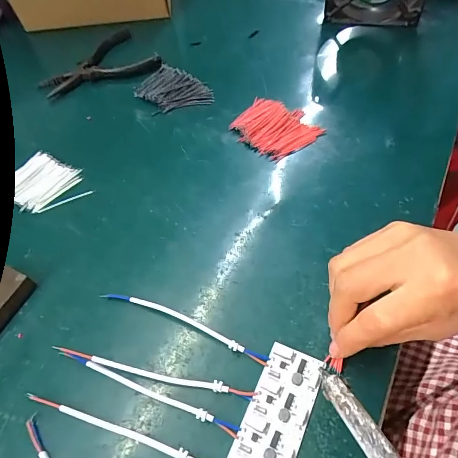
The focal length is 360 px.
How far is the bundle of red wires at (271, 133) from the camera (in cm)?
38.1
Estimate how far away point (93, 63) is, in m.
0.46
